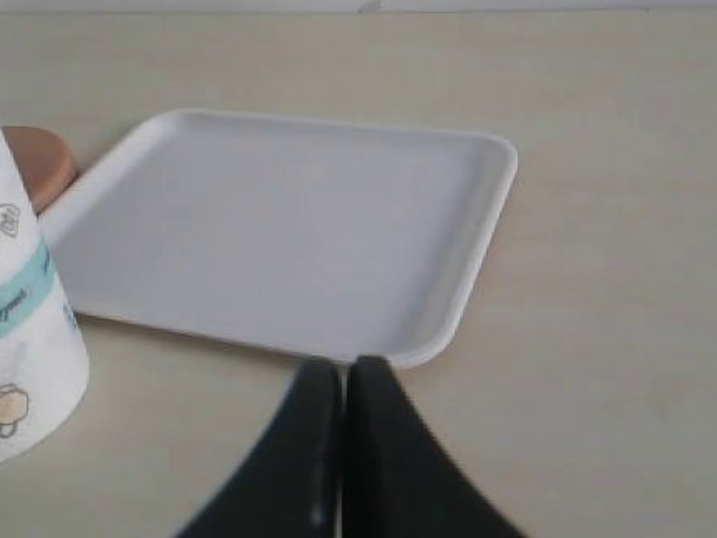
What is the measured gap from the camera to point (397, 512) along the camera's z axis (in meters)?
0.080

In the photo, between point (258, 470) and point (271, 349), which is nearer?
point (258, 470)

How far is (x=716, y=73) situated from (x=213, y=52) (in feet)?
1.274

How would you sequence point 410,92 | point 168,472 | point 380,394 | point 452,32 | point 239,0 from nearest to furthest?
point 380,394
point 168,472
point 410,92
point 452,32
point 239,0

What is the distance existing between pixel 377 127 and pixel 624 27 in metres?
0.228

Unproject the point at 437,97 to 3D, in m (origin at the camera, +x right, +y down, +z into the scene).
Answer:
(0.056, -0.121, 0.567)

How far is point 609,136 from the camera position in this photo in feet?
1.633

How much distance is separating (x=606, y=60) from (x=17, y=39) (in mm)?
536

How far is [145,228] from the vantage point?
480 mm

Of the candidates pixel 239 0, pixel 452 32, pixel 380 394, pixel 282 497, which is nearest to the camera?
pixel 282 497

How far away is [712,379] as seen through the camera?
346mm

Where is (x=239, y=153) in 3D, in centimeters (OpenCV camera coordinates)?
(-7.8, -7.6, 53.5)

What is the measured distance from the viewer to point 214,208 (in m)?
0.486

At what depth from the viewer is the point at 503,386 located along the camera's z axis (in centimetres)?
35.7

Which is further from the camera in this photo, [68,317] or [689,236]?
[689,236]

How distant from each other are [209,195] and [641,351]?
0.876 ft

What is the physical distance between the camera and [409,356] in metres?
0.366

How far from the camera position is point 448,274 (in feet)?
1.352

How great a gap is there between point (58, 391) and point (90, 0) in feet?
1.744

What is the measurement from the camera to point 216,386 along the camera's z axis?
37.7 cm

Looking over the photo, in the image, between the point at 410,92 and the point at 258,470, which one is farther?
the point at 410,92

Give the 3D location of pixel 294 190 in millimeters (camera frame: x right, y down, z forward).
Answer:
(-39, -48, 492)

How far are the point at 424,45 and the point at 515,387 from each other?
0.362m
